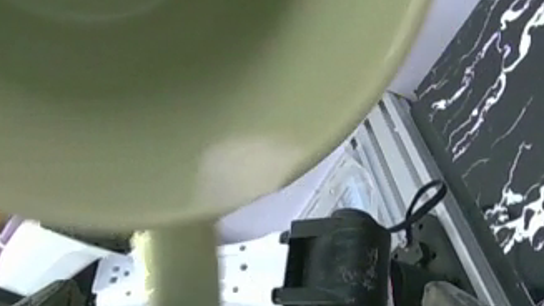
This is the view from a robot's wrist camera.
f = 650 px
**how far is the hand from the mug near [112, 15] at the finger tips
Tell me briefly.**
It measures 6.9 centimetres.

